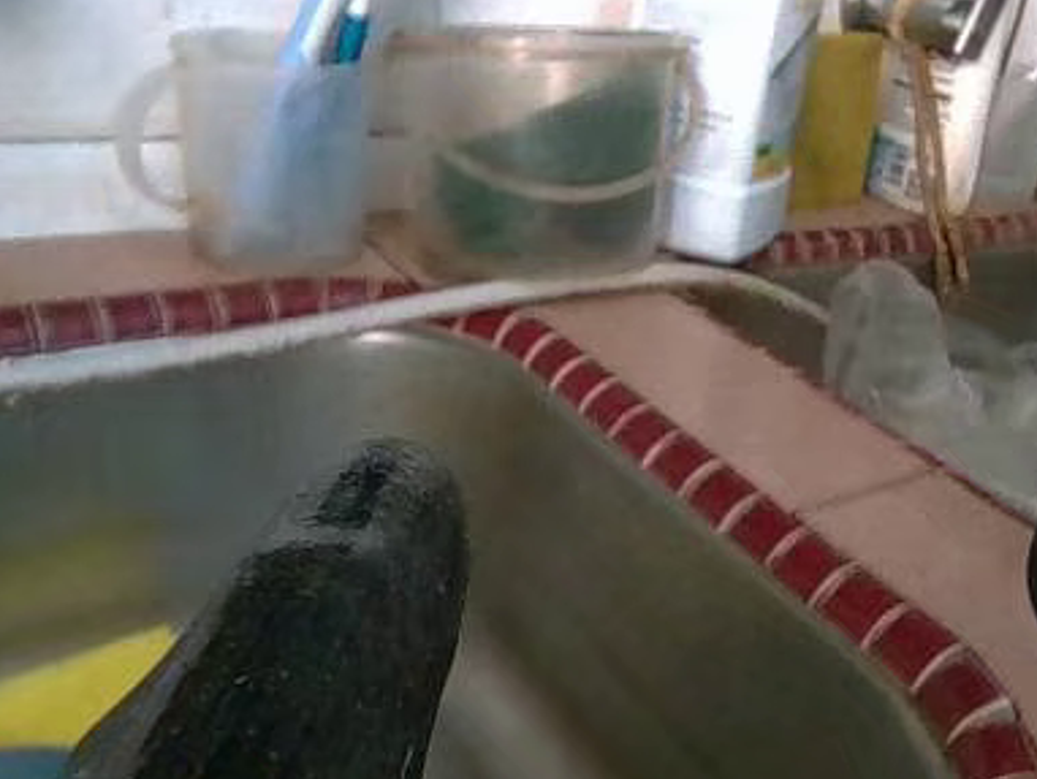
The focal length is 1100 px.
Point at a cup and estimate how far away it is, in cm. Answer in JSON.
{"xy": [275, 134], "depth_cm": 38.8}
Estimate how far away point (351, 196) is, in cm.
41.4
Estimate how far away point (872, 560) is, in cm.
29.8
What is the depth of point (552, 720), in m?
0.402
